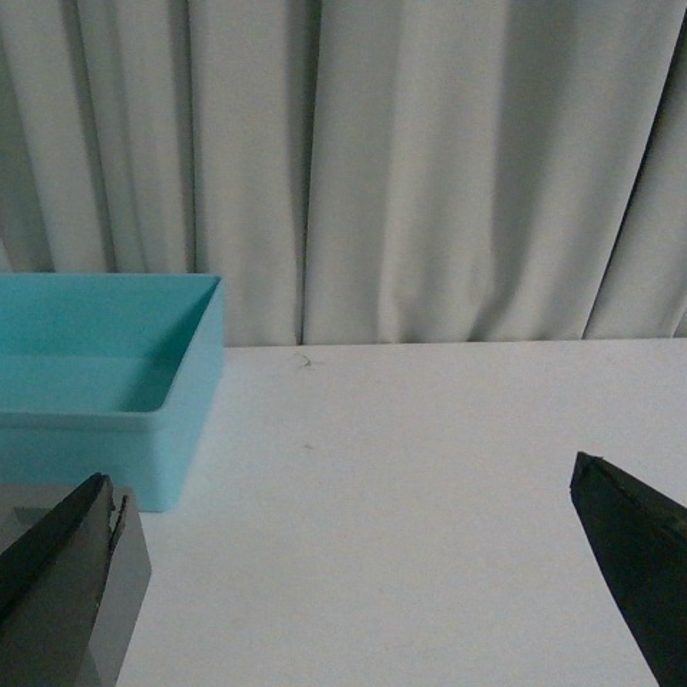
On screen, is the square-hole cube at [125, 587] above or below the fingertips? The square-hole cube at [125, 587] appears below the fingertips in the image.
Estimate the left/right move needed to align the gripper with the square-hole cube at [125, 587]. Around 100 mm left.
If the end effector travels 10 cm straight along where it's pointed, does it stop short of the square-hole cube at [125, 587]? yes
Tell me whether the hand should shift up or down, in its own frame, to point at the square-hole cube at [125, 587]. Go down.
